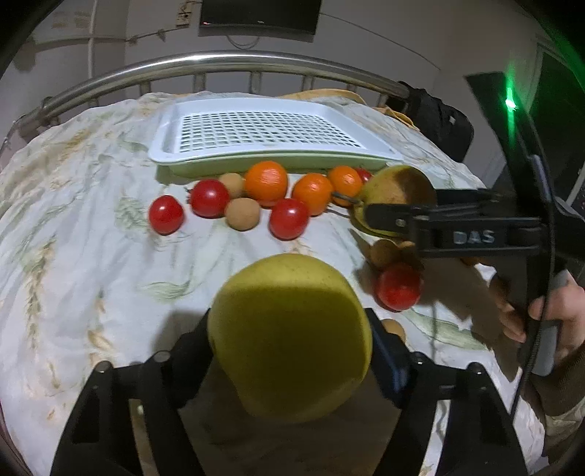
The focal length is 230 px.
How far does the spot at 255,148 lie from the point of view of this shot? 18.9 centimeters
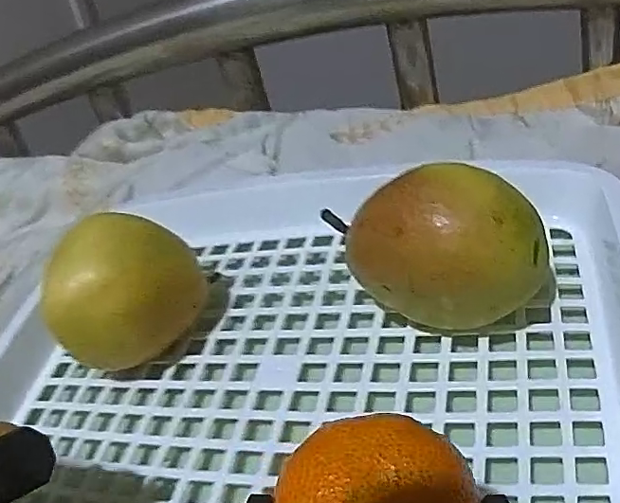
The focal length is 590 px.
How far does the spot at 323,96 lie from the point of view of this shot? 152.0 centimeters
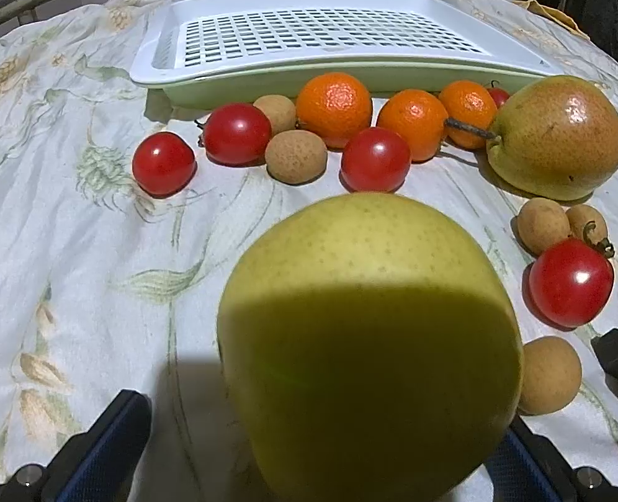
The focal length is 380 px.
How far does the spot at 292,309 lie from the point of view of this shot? 6.4 centimeters
